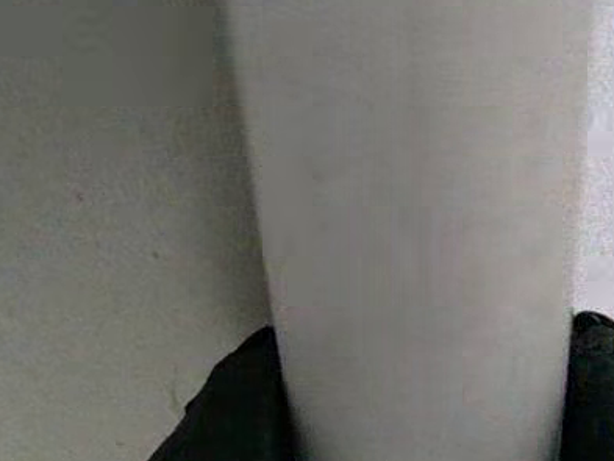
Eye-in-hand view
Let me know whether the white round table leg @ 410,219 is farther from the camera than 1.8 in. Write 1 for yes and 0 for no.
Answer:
1
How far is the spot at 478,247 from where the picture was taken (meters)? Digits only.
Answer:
0.062
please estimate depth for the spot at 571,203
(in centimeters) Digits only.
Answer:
6.8
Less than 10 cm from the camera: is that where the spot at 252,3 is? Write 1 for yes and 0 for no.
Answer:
1
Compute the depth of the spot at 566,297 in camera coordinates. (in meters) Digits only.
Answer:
0.071
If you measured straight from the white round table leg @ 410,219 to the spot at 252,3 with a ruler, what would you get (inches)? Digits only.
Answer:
1.0
